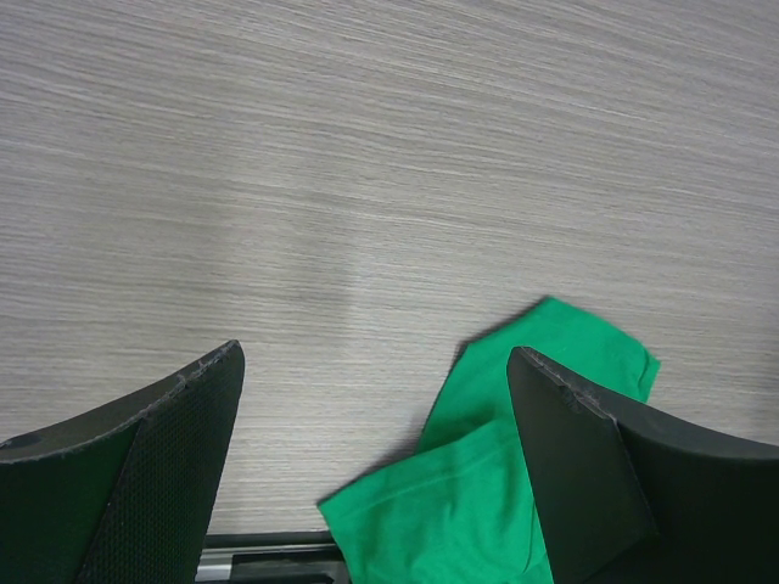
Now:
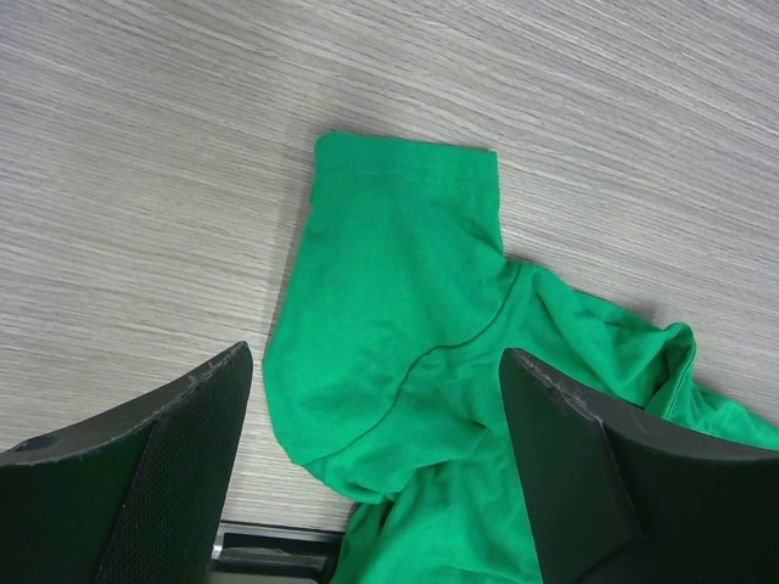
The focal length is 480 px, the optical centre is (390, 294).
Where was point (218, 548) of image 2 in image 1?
[227, 566]
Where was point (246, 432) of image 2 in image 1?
[237, 437]
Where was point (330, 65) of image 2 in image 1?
[255, 117]
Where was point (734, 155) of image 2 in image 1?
[588, 133]
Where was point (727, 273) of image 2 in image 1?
[618, 226]
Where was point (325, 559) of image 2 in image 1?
[337, 563]
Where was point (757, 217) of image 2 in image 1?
[625, 177]
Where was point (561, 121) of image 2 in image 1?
[443, 129]
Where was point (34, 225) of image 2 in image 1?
[36, 276]
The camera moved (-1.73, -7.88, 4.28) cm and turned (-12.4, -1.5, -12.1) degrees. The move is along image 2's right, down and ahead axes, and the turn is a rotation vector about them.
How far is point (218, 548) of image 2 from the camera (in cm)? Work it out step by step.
In image 1: (227, 566)
Lens distortion: small
With the camera's turn undone = (227, 566) rotated by (12.4, 1.5, 12.1) degrees = (216, 407)
Parallax in y = 407 - 548 = -141 px
Pixels from centre = 407 - 294 = 113 px
Depth = (focal length * move down - pixels from centre * move ahead) / parallax = (480 * (-7.88) - 113 * 4.28) / (-141) = (-3782.4 - 483.64) / (-141) = -4266.04 / (-141) = 30.3 cm
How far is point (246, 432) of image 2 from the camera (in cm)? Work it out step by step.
In image 1: (237, 437)
Lens distortion: small
With the camera's turn undone = (237, 437) rotated by (12.4, 1.5, 12.1) degrees = (241, 297)
Parallax in y = 297 - 432 = -135 px
Pixels from centre = 297 - 294 = 3 px
Depth = (focal length * move down - pixels from centre * move ahead) / parallax = (480 * (-7.88) - 3 * 4.28) / (-135) = (-3782.4 - 12.84) / (-135) = -3795.24 / (-135) = 28.1 cm
